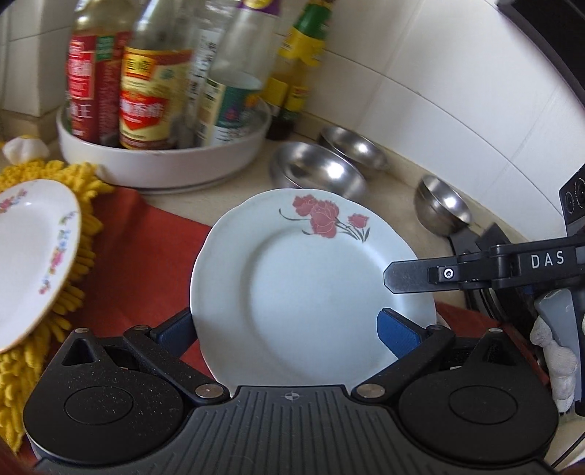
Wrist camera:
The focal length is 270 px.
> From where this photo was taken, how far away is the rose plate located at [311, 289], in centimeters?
Looks like 16.8 centimeters.
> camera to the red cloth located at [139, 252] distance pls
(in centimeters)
The depth is 21.0 centimeters.
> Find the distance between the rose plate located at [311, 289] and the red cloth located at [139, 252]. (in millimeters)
Somewhere around 151 millimeters.
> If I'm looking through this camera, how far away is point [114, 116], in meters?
0.203 meters from the camera.
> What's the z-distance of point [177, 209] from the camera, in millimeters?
Estimated at 261 millimeters.
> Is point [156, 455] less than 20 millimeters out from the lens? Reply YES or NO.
NO
